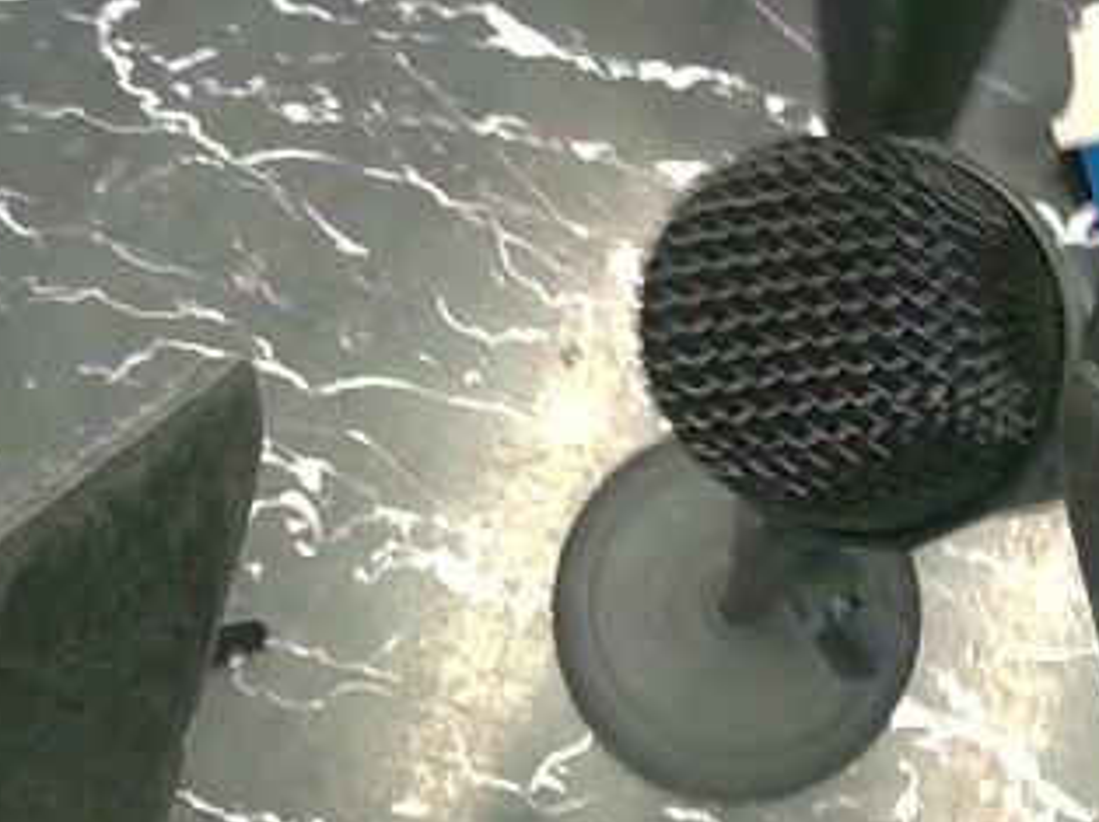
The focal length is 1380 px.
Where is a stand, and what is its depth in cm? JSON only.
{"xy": [736, 655], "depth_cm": 42.4}
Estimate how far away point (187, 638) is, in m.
0.129
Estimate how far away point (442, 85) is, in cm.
50.1
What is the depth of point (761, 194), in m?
0.151
